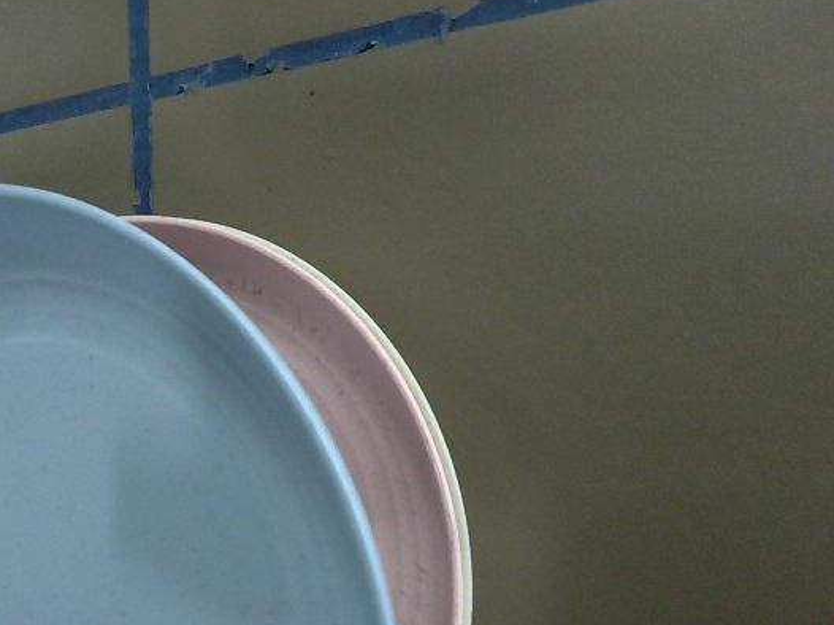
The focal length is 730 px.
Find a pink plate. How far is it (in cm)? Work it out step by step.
Pixel: (365, 392)
Edge pixels: (225, 225), (470, 612)
Span in the image = sqrt((470 - 225)^2 + (612 - 225)^2) = 458 px
Physical span ≈ 14.1 cm
Distance = focal length * physical span / span in the image = 730 * 14.1 / 458 = 22.5 cm
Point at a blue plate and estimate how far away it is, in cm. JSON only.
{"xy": [86, 487], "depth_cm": 19.2}
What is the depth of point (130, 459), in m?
0.19
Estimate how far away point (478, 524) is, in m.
0.23
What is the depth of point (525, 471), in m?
0.23
